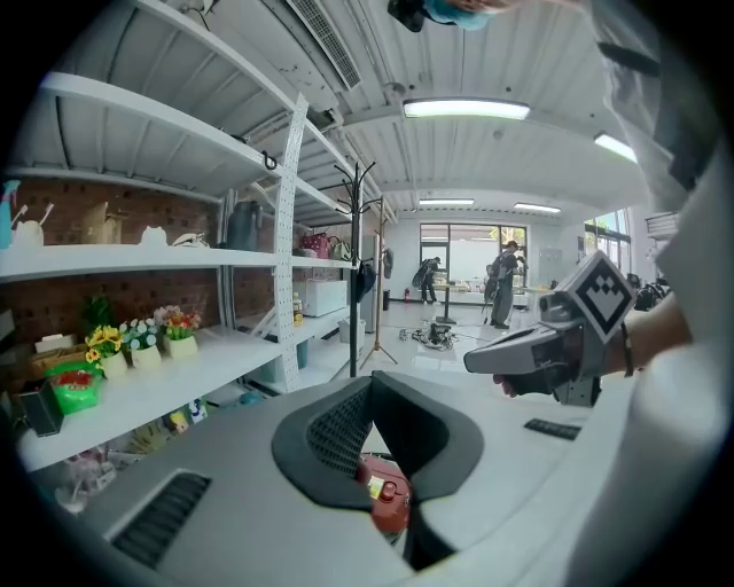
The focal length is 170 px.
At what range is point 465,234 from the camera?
4.768 m

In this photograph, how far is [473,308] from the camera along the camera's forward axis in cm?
451.2

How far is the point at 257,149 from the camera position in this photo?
0.914 meters

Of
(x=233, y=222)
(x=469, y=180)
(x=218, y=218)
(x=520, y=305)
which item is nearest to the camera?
(x=233, y=222)

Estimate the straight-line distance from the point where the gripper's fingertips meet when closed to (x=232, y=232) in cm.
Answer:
77.9

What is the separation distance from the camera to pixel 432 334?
2298 mm

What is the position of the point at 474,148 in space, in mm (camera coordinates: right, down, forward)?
(1555, -2193, 1909)

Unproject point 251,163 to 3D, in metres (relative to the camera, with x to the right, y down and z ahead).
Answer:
(-0.476, -0.525, 0.514)

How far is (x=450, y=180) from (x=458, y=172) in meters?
0.289

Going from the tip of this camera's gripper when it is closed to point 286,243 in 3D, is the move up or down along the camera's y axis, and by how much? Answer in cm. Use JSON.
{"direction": "up", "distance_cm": 29.3}

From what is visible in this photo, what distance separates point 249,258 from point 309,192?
0.538m

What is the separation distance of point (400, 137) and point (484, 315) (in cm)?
403.3

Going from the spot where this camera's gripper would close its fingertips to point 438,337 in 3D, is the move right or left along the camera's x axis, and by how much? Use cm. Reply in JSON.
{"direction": "right", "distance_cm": 88.8}

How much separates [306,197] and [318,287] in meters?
0.611

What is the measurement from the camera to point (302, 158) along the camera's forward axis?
1.099 meters

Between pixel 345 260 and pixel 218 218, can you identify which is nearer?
pixel 218 218

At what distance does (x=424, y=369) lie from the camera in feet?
5.343

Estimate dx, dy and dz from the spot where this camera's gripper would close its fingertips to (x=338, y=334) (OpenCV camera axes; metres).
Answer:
(-0.470, 0.535, 2.356)

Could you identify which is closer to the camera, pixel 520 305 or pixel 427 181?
pixel 427 181

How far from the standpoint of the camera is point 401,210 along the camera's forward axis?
4.881 m

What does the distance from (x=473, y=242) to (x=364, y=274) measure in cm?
502.3

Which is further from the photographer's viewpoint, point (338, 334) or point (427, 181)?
point (427, 181)

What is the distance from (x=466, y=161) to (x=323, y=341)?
3.489 m

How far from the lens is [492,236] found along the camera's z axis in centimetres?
458.4

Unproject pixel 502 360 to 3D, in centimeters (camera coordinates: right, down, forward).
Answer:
(13.6, 6.9, 14.6)

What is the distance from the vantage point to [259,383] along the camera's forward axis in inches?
40.25

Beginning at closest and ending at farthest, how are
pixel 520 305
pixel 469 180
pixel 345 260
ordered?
1. pixel 345 260
2. pixel 469 180
3. pixel 520 305
